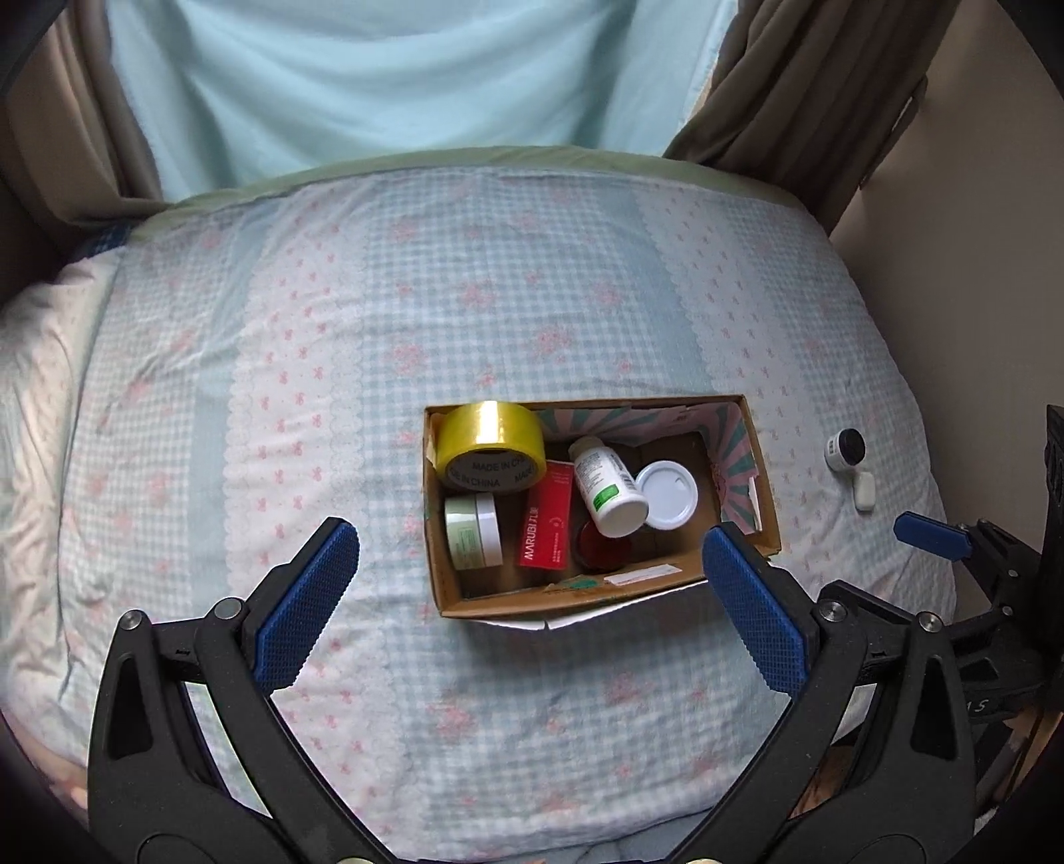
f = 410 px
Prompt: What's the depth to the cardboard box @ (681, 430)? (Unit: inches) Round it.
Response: 18 in

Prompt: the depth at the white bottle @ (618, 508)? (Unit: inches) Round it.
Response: 13 in

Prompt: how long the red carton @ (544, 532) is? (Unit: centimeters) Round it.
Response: 10 cm

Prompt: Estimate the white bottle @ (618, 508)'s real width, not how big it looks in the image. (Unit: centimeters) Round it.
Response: 5 cm

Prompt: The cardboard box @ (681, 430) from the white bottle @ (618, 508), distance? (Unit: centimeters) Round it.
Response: 16 cm

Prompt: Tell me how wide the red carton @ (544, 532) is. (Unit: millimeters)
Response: 41 mm

